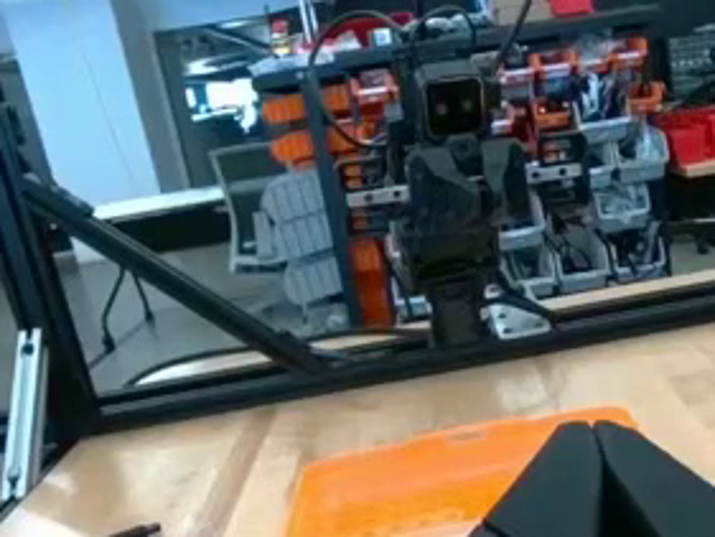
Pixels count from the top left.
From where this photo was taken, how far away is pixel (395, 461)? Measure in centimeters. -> 54
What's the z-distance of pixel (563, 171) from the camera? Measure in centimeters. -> 226
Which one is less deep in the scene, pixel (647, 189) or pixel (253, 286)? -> pixel (647, 189)
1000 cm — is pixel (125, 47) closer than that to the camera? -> yes
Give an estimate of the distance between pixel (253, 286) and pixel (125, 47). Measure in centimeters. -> 196
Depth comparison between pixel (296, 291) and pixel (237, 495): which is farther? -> pixel (296, 291)
